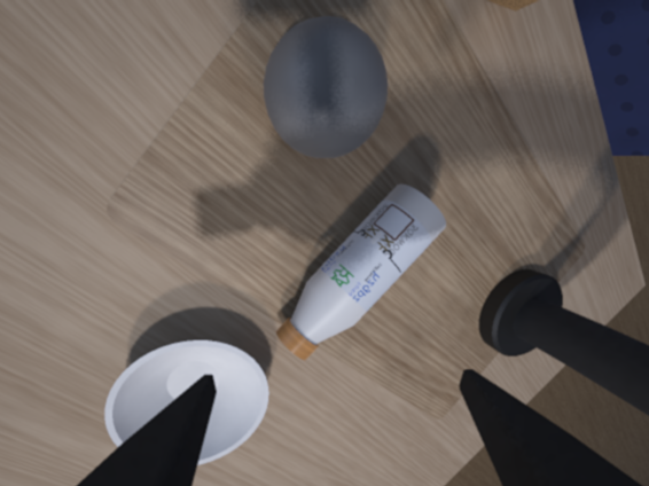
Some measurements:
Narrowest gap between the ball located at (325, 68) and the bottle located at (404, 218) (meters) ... 0.045 m
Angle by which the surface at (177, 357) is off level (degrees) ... 43 degrees
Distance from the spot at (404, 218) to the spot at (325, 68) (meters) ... 0.102 m
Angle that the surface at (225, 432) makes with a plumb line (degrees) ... 44 degrees
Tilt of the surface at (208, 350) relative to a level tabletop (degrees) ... 44 degrees
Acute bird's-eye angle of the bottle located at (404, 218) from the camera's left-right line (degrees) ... 43 degrees
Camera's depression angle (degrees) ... 65 degrees
